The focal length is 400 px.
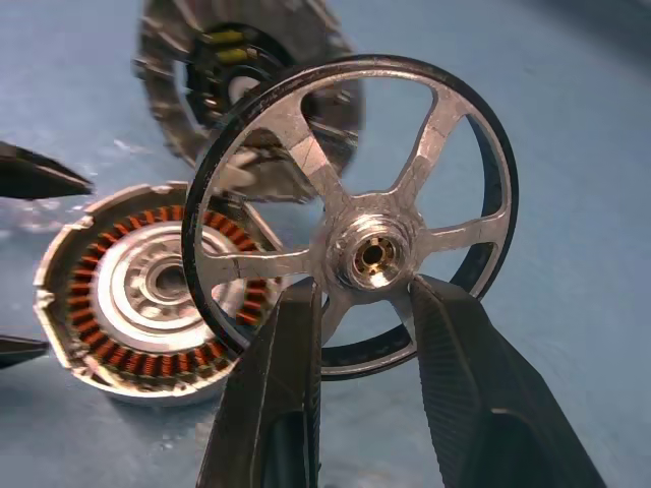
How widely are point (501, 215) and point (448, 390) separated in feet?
0.162

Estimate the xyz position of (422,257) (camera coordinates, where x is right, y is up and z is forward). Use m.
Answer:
(0.024, -0.003, 0.097)

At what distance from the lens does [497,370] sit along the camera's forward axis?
0.213 ft

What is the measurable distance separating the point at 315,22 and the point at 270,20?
0.057ft

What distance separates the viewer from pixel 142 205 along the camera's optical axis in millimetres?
187

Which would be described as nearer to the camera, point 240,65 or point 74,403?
point 240,65

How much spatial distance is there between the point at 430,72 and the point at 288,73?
30mm

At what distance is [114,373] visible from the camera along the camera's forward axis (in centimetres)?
15.6

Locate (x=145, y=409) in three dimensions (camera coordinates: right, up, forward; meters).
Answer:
(-0.077, -0.072, 0.174)

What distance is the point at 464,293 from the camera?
0.270ft

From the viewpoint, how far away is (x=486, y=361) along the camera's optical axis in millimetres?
66

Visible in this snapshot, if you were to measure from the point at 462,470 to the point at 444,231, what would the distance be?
0.174 feet

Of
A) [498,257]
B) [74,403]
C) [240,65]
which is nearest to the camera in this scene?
[498,257]

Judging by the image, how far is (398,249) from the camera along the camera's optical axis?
0.308ft

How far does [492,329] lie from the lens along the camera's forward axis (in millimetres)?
73

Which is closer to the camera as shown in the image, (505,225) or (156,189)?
(505,225)

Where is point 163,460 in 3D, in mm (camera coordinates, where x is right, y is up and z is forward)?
(-66, -90, 166)

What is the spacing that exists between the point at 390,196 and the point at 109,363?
0.438 ft

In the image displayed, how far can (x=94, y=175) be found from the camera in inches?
9.12

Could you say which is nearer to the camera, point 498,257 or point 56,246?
point 498,257

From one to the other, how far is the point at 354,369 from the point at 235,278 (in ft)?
0.137

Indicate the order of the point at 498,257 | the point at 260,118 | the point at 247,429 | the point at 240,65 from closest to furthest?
the point at 247,429 < the point at 260,118 < the point at 498,257 < the point at 240,65

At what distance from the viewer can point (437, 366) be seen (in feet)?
0.252
